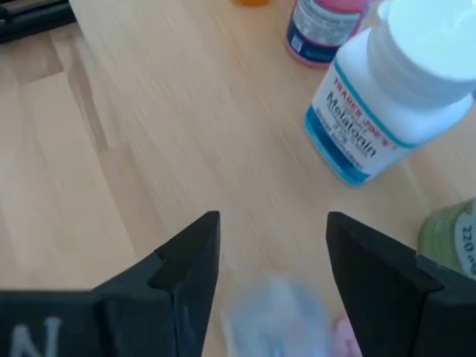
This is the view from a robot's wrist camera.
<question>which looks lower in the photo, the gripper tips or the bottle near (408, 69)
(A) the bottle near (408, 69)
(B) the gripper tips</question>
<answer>B</answer>
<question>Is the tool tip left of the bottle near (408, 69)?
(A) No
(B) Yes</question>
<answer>B</answer>
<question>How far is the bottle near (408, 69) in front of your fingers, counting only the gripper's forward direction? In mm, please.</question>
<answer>6 mm</answer>
